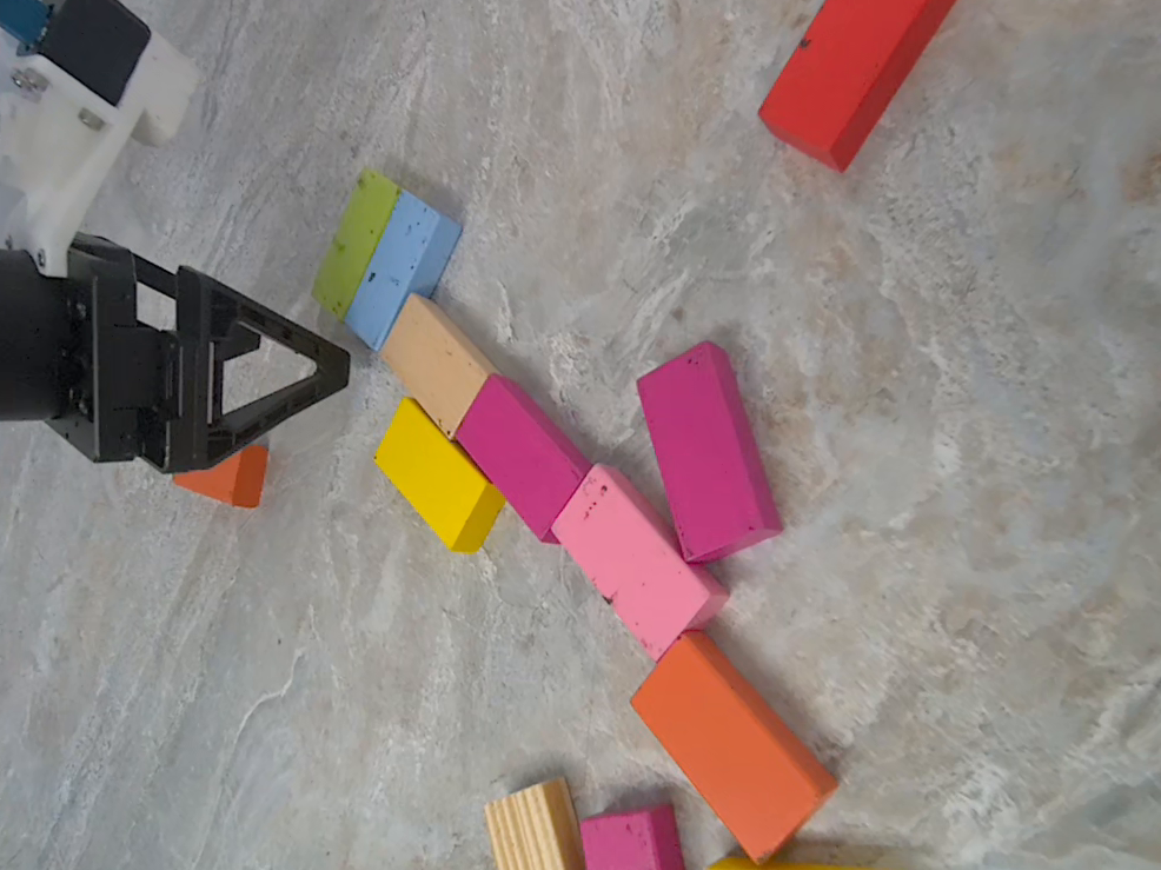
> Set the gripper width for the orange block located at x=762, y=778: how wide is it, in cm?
approx. 3.3 cm
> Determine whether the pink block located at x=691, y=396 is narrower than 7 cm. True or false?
true
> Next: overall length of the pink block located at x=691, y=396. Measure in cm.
approx. 6.3 cm
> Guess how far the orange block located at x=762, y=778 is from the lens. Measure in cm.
approx. 22.9 cm
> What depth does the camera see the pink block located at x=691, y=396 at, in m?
approx. 0.255 m
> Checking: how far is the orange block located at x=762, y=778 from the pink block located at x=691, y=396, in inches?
approx. 4.4 in
